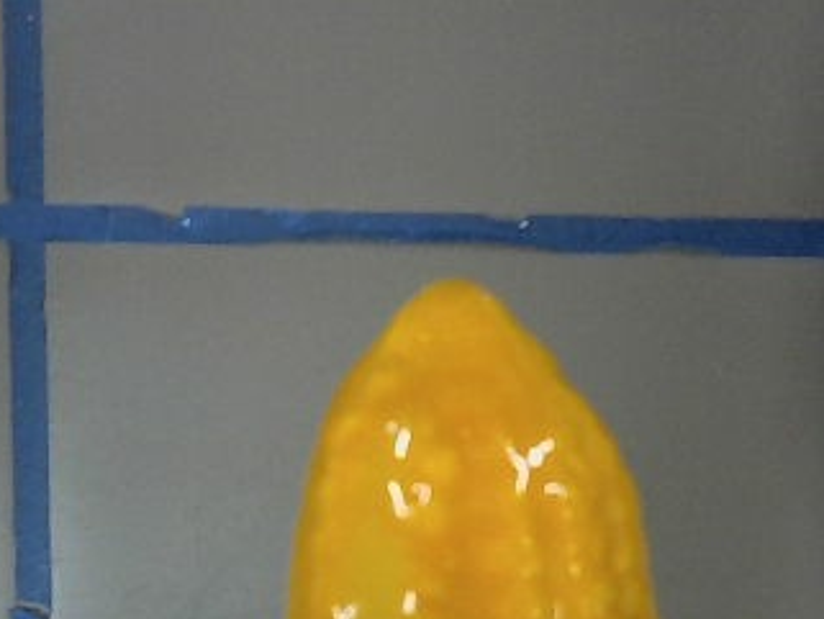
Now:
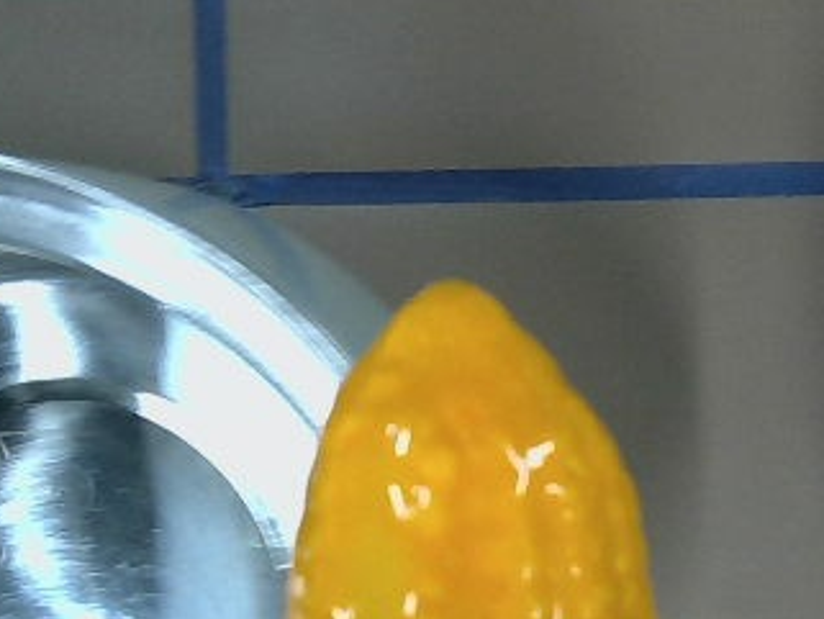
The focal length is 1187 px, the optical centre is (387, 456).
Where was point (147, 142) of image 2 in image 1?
out of view
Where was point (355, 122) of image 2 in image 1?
out of view
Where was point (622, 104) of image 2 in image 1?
out of view
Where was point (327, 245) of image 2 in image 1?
out of view
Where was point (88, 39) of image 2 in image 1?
out of view
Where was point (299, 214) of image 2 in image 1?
out of view
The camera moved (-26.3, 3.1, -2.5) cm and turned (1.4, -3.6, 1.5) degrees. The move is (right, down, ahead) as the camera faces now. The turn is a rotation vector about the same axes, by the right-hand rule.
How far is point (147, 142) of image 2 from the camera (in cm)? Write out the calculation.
Match in image 1: out of view, so can't triangulate
Estimated depth ≈ 36.7 cm
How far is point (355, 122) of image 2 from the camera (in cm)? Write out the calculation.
Match in image 1: out of view, so can't triangulate
Estimated depth ≈ 35.9 cm
